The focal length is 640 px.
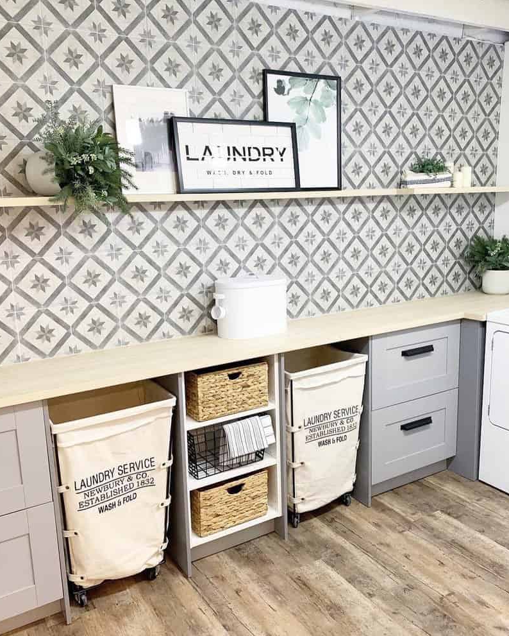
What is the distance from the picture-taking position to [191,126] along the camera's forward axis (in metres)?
2.70

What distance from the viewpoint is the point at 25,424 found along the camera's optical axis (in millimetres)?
2071

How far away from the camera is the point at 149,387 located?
8.55 feet

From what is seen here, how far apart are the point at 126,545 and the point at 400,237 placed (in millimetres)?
2117

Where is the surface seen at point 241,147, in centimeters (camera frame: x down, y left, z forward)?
(-75, 6, 283)

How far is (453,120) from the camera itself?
357 cm

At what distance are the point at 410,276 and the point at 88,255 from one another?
5.95ft

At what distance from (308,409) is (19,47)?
1.78 meters

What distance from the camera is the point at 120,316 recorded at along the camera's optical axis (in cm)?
267

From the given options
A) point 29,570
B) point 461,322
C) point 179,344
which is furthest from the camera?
point 461,322

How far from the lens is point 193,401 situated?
2474 mm

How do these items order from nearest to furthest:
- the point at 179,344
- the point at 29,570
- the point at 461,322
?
1. the point at 29,570
2. the point at 179,344
3. the point at 461,322

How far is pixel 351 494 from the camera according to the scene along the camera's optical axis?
10.1ft

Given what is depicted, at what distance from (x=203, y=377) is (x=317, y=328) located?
2.27 ft

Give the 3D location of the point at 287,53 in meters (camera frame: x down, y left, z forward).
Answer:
(-1.21, -0.15, 2.93)

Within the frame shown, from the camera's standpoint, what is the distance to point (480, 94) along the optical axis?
3655 mm

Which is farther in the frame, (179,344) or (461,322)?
(461,322)

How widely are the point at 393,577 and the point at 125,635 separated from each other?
1025mm

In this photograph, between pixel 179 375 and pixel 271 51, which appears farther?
pixel 271 51

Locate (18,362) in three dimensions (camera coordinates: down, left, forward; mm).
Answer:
(171, 910, 2471)

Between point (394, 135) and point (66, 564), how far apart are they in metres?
2.54

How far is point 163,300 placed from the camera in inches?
109
